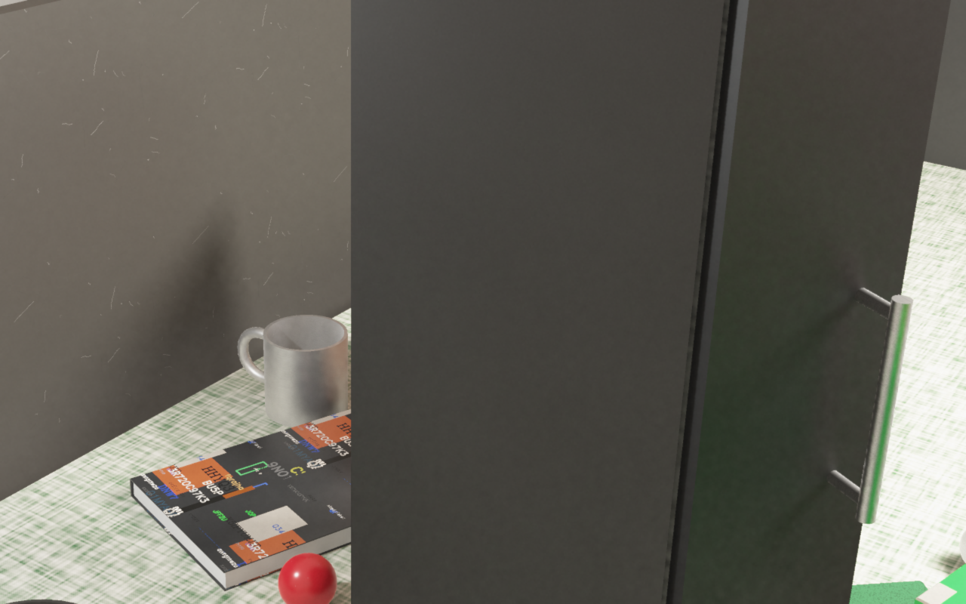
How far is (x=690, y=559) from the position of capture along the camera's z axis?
80.7cm

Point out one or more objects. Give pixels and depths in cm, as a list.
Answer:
- ball [307, 580]: 106.6 cm
- mug [300, 372]: 131.1 cm

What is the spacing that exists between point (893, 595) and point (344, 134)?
796mm

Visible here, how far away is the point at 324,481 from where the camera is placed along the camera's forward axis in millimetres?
1222

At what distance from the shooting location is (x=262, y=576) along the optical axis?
1127 mm

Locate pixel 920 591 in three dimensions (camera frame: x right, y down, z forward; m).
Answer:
(0.314, 0.208, 1.077)

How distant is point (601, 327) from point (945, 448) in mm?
676

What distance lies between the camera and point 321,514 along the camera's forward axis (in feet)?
3.861

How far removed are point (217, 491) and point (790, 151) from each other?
2.096 ft

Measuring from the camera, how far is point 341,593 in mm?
1113

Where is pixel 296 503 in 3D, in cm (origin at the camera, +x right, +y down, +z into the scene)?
(-14.8, 16.0, 119.0)

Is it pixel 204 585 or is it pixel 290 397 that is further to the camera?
pixel 290 397

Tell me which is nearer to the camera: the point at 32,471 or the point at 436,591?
the point at 436,591

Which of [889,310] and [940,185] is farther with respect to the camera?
[940,185]

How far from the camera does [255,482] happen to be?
1217mm

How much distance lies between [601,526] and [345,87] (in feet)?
2.837

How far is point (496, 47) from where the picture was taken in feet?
2.443

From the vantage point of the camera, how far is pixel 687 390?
2.561 feet
